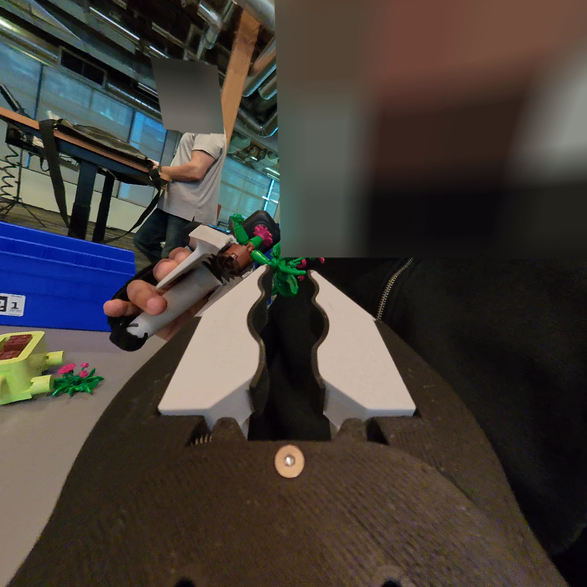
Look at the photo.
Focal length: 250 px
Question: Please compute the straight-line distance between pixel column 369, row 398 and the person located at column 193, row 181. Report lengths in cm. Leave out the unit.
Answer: 189.0

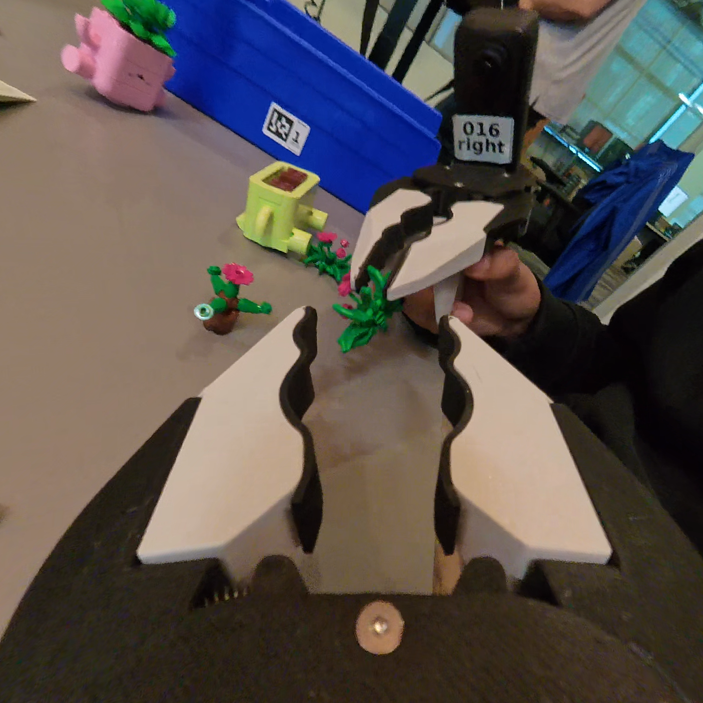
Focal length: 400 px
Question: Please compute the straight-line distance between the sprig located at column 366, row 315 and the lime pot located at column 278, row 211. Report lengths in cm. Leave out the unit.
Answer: 14.1

